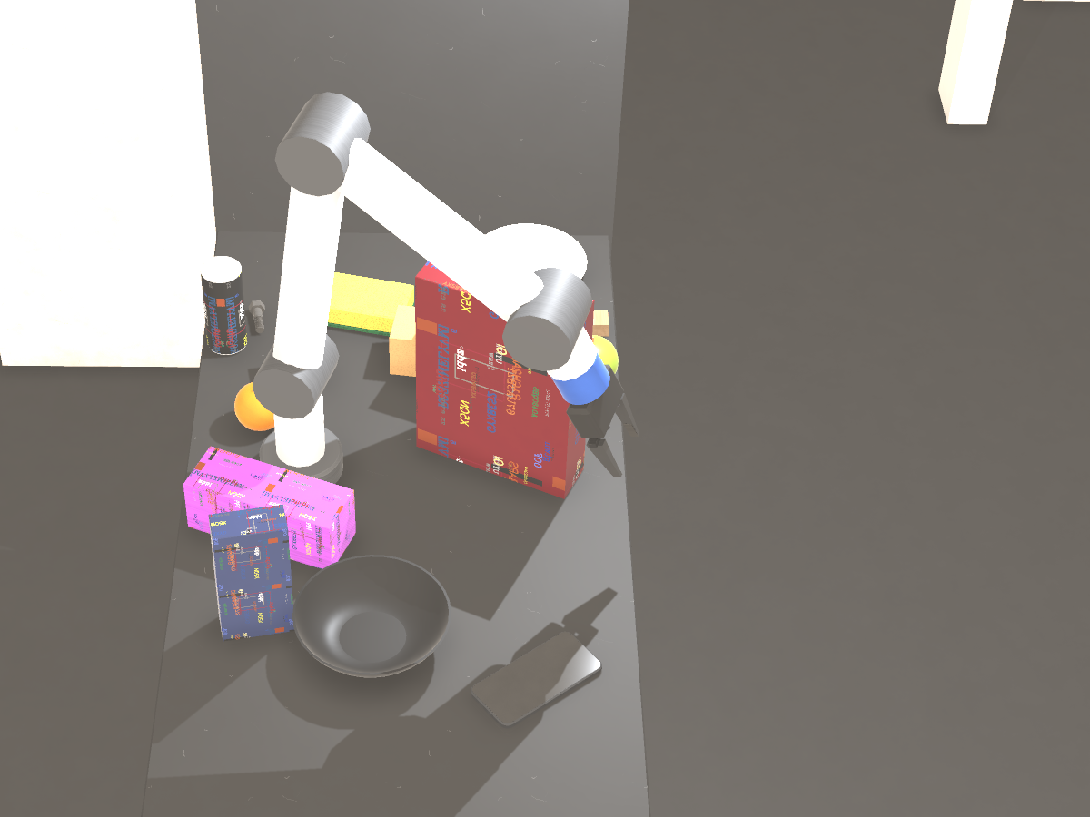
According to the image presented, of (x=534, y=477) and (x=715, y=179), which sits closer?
(x=534, y=477)

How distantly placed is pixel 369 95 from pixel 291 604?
0.817 meters

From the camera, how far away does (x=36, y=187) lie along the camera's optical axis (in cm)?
394.3

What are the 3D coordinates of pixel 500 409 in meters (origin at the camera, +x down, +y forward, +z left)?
(0.002, 2.714, 0.054)

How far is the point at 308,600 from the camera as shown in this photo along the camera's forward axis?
8.501ft

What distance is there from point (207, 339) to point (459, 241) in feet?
2.120

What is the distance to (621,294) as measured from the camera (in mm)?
4455

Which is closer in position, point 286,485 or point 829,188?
point 286,485

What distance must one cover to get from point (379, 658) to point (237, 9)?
0.929 meters

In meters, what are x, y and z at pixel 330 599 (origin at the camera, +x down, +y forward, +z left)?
(0.226, 2.613, 0.254)

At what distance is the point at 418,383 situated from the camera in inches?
108.24

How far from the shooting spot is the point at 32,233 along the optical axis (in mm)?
4016

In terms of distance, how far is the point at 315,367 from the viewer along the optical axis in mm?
2641

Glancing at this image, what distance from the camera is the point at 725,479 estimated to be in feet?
13.408

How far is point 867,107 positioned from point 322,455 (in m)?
2.514

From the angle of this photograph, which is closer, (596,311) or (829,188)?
(596,311)

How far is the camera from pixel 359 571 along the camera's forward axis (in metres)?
2.629
